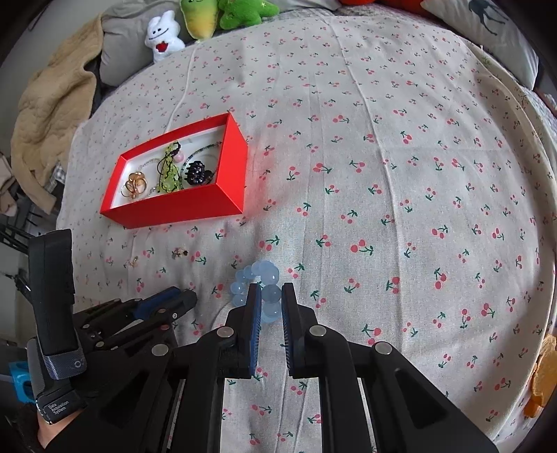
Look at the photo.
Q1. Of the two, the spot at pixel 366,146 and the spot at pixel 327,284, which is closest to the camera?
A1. The spot at pixel 327,284.

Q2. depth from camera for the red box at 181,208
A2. 20.1 cm.

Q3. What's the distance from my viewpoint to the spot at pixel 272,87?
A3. 25.7 cm.

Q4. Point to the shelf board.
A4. Not in this picture.

